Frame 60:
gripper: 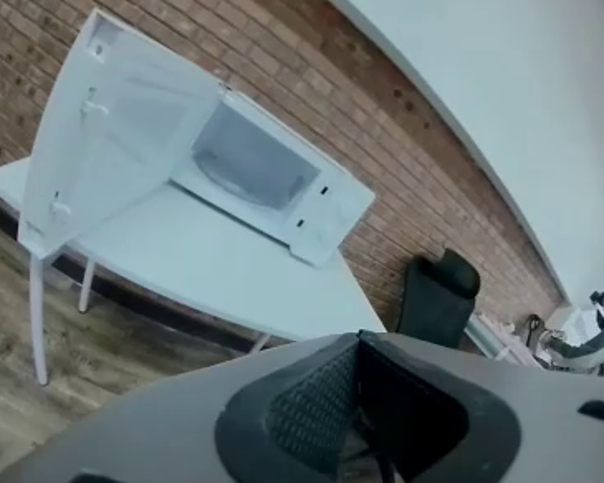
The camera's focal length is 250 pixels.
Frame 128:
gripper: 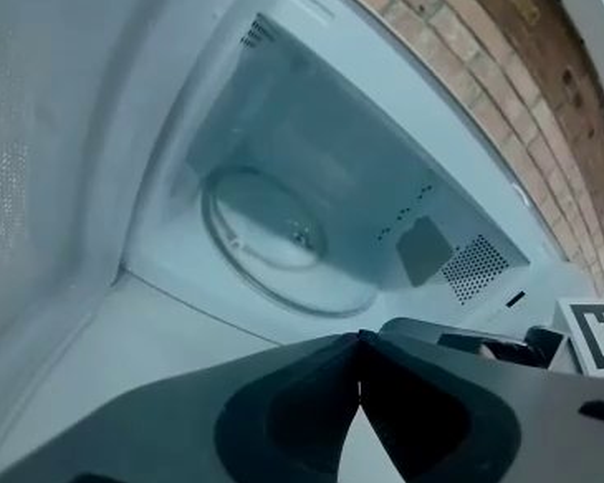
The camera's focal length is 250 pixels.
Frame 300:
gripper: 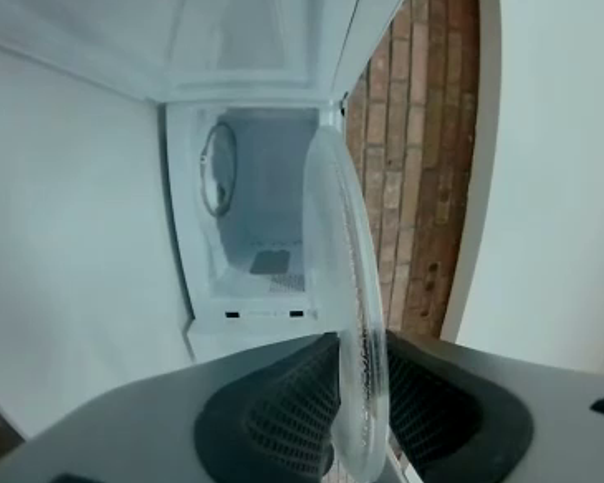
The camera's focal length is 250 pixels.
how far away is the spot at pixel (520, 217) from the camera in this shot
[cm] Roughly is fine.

~58 centimetres.

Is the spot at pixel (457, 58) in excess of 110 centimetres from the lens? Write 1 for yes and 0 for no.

0

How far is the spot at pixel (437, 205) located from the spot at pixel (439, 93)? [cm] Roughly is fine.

~35 centimetres.

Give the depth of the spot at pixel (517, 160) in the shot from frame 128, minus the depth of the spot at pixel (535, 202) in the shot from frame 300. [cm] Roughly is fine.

-14 centimetres.

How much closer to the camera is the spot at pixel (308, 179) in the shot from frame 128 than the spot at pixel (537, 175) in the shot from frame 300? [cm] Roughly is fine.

14 centimetres.

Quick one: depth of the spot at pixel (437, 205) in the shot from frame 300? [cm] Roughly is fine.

~70 centimetres.

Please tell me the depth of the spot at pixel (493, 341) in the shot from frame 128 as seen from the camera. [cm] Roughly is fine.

~13 centimetres.

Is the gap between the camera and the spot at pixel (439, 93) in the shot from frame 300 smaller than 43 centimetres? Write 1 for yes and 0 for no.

0

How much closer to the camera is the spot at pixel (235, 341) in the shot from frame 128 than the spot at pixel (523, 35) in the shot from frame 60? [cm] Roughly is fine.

34 centimetres.

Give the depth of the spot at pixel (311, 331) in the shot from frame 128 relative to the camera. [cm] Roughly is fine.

~27 centimetres.

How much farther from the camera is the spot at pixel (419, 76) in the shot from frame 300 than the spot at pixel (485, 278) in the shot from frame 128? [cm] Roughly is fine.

33 centimetres.

